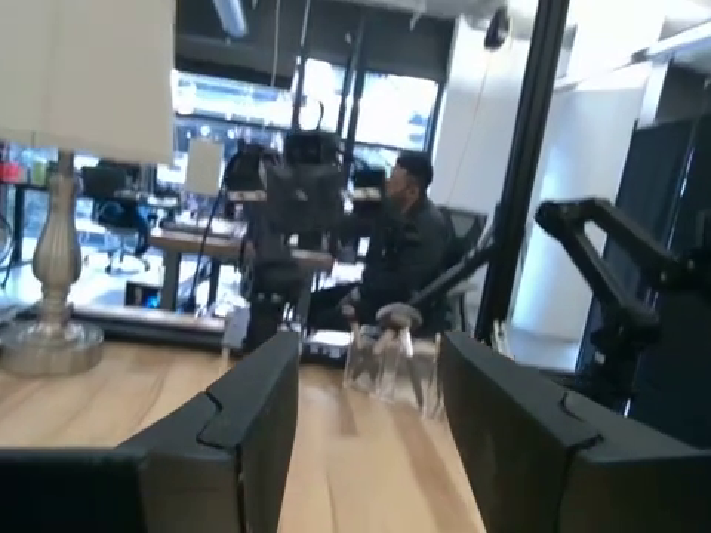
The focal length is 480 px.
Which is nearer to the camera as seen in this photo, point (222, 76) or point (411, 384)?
point (411, 384)

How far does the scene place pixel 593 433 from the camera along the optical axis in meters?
0.06

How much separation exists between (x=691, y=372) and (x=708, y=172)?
923 mm

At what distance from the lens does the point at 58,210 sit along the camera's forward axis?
593mm

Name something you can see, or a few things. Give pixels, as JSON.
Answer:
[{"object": "clear holder", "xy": [388, 357]}]

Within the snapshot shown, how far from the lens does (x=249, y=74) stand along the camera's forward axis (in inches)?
158.21

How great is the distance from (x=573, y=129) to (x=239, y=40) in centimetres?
278.4

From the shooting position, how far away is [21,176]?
372.8cm

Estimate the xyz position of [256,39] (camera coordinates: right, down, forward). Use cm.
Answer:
(-83.3, -191.3, 399.9)

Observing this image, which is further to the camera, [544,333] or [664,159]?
[544,333]

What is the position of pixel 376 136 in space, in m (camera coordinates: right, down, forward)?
(0.167, -1.045, 3.898)

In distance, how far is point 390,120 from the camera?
3.89 meters

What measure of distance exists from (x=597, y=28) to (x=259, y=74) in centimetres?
265.2

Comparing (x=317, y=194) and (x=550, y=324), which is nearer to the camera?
(x=317, y=194)

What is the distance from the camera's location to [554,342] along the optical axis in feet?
12.36

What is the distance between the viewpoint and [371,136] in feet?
12.78

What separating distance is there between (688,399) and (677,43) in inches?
93.84

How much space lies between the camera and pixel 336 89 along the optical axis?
12.716ft
